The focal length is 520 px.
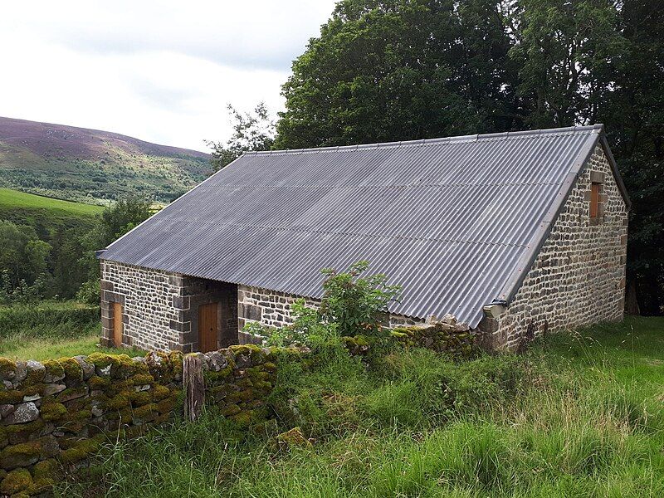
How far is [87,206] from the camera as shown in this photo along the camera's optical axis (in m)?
55.0

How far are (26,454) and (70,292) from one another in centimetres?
3678

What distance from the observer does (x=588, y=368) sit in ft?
22.8

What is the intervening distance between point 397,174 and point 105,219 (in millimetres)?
20777

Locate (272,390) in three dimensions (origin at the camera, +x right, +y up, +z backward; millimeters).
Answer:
(-623, -1486, -5453)

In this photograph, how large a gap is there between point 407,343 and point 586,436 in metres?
2.69

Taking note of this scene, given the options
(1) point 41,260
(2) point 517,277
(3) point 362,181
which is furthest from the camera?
(1) point 41,260

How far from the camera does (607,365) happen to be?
836cm

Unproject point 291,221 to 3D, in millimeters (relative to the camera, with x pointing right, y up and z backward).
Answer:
(-1028, 710, -13258)

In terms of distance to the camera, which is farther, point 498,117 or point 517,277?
point 498,117

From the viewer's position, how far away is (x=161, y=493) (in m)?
3.85

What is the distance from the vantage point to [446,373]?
591cm

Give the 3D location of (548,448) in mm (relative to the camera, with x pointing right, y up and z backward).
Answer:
(1792, -1654, -4305)

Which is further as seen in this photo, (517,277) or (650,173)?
(650,173)

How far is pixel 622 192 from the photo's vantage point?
13.0 meters

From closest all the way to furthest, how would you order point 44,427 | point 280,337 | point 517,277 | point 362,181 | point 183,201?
point 44,427 < point 280,337 < point 517,277 < point 362,181 < point 183,201

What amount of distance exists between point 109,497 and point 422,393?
10.2 ft

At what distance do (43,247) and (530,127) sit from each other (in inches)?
1384

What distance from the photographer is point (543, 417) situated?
484 cm

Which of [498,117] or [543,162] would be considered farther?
[498,117]

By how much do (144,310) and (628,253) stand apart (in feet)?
50.7

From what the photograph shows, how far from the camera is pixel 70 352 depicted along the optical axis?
49.7 ft

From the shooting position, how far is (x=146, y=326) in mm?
14516
